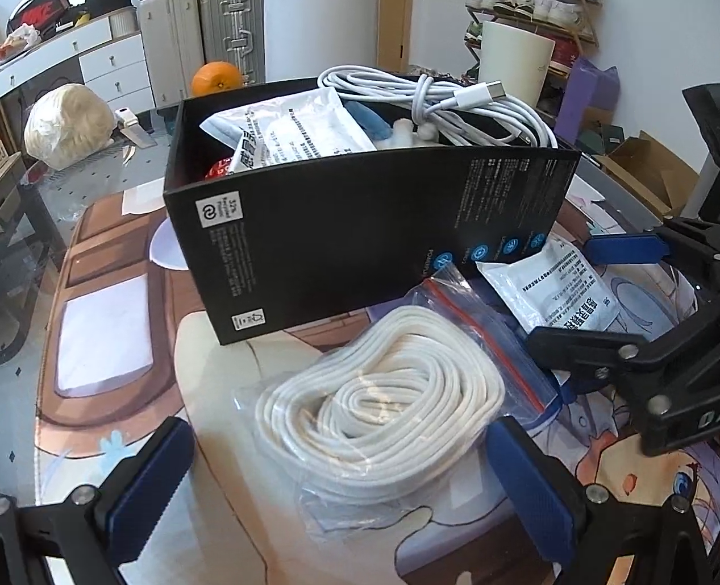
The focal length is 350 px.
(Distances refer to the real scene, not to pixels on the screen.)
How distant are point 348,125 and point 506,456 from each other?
14.3 centimetres

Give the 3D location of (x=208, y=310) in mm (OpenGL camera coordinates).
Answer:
(-55, -6, -119)

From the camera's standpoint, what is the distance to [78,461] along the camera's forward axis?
0.092 metres

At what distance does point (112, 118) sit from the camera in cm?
32.8

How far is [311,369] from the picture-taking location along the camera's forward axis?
126 mm

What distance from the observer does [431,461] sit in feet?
0.317

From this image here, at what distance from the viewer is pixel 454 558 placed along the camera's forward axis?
8.6 centimetres

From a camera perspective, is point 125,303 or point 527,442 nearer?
point 527,442

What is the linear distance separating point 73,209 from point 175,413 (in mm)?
233

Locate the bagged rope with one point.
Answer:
[383,401]

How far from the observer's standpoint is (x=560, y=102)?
3.932 ft

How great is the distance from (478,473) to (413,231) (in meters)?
0.094

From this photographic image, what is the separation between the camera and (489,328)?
0.145m

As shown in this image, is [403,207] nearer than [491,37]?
Yes

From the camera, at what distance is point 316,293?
0.447 feet

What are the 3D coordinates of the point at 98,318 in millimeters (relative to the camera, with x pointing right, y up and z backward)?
(-132, -11, -141)

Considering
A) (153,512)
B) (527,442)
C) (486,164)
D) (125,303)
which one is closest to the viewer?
(153,512)

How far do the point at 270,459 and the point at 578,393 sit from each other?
0.434 feet
